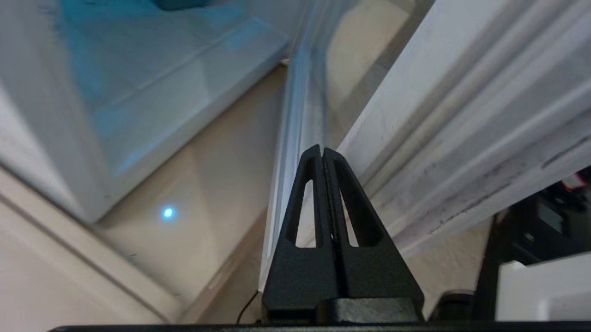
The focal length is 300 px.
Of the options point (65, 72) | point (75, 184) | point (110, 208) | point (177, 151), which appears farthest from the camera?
point (177, 151)

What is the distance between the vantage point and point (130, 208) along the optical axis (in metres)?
0.305

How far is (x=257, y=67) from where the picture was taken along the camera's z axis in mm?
419

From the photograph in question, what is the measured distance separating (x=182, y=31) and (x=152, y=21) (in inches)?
1.50

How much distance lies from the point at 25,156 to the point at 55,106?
6.6cm

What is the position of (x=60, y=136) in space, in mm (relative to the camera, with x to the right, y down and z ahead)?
(-151, -21, 194)

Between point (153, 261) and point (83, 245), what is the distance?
59 mm

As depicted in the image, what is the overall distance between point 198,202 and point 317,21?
287 mm

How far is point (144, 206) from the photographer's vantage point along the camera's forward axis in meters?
0.310

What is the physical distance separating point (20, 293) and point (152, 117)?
18.6cm

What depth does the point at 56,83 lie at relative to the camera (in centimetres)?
17.1

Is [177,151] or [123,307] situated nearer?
[123,307]

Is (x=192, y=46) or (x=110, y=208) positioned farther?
(x=192, y=46)

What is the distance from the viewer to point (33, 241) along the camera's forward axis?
0.247 metres

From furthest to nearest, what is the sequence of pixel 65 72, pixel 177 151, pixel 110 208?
pixel 177 151 > pixel 110 208 > pixel 65 72

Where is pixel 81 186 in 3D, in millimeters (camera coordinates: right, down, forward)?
(-167, 14, 236)

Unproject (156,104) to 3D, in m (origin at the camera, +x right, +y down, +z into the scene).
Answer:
(-0.149, -0.070, 0.325)

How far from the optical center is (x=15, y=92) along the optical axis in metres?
0.154

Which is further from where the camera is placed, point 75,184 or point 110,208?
point 110,208

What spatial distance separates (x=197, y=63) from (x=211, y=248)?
0.748 ft

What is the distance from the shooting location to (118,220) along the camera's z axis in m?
0.295

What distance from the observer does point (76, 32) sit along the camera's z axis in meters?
0.347

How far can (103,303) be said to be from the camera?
0.776 ft
